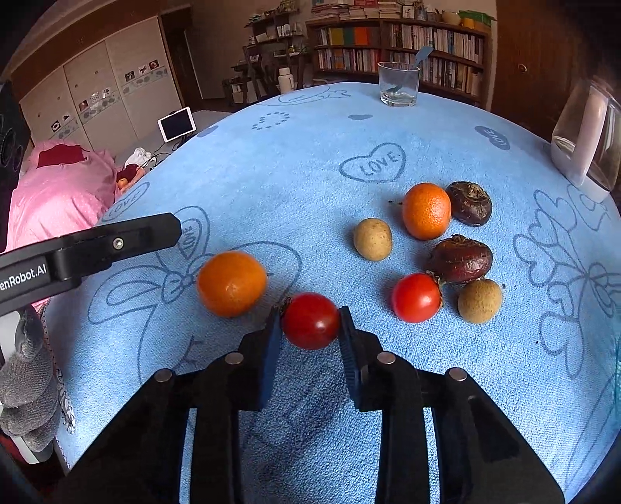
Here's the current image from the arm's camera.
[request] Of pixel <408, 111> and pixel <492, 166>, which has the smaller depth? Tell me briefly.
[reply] Looks like pixel <492, 166>.
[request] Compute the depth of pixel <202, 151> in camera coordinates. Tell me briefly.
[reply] It's about 28.1 centimetres away.
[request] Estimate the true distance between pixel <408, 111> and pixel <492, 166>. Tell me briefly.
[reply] Around 17.3 centimetres.
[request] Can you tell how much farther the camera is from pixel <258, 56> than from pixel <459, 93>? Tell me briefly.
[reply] Just about 42.3 centimetres.
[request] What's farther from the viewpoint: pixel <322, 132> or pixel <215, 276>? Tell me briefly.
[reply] Pixel <322, 132> is deeper.
